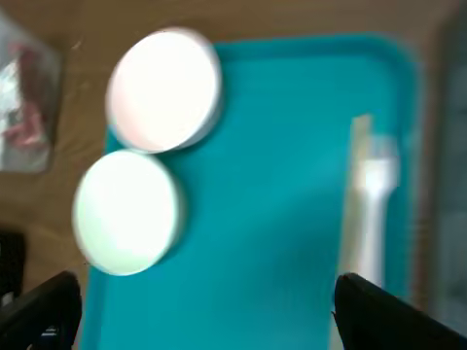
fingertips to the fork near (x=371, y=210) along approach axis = 6 inches
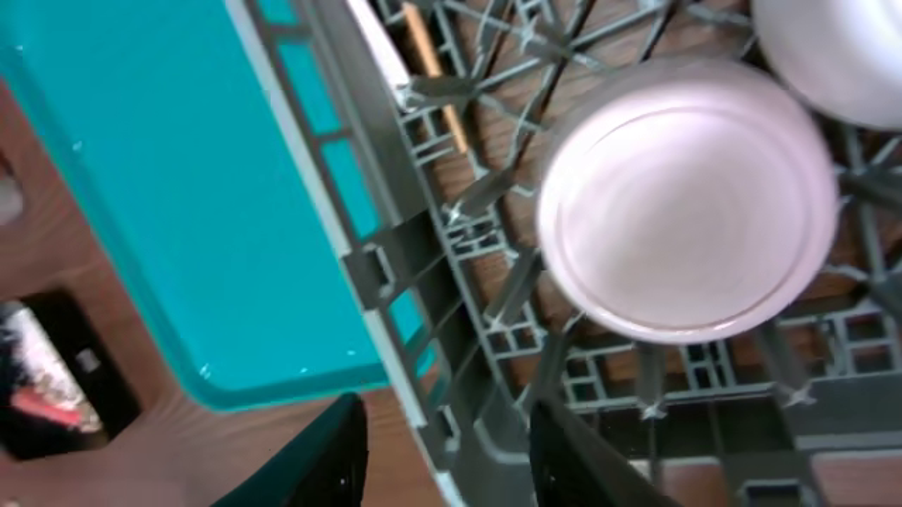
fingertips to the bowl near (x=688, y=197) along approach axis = 3 inches
